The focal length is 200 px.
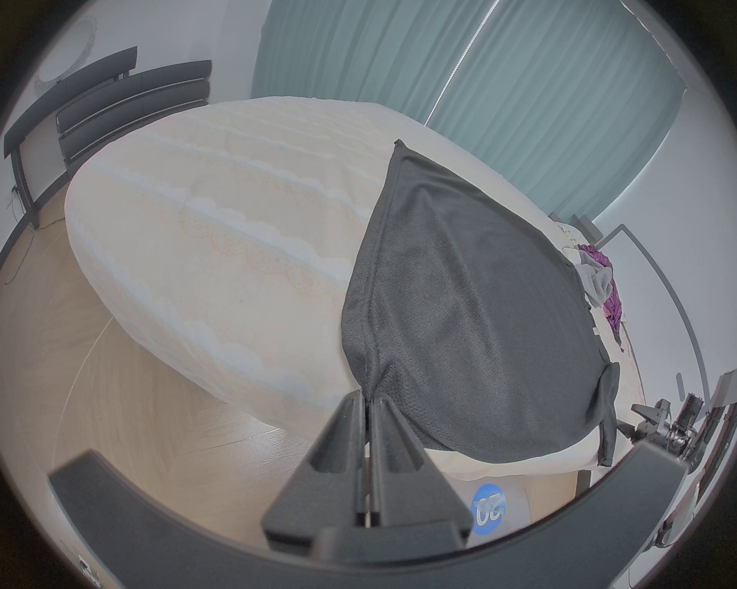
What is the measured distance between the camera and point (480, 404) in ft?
0.35

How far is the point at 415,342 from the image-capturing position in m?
0.12

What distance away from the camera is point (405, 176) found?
0.24 metres

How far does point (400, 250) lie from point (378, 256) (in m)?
0.02

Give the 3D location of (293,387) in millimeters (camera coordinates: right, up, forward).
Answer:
(-38, -48, 93)

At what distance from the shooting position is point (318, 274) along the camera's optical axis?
12.0 centimetres

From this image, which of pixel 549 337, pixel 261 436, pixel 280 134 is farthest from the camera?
pixel 261 436

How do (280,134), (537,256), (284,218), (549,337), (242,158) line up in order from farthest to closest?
(537,256)
(280,134)
(549,337)
(242,158)
(284,218)

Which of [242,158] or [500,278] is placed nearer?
[242,158]

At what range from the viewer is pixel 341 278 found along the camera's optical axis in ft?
0.41

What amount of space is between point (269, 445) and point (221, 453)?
0.371 ft

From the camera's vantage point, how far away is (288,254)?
0.12 m

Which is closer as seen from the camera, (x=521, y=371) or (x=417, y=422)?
(x=417, y=422)

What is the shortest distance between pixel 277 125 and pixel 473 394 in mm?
410

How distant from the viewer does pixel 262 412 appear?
11.0 centimetres

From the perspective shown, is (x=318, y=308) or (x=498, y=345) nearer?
(x=318, y=308)

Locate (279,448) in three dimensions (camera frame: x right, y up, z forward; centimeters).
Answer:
(-20.0, -34.9, 35.5)

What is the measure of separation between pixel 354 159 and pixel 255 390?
0.907 ft

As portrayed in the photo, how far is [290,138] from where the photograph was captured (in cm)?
21.8

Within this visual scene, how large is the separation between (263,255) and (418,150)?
0.47 m

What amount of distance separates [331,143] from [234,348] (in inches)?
11.67

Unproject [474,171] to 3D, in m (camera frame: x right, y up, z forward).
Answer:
(0.362, 0.421, 0.564)

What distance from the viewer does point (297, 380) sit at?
0.09 metres
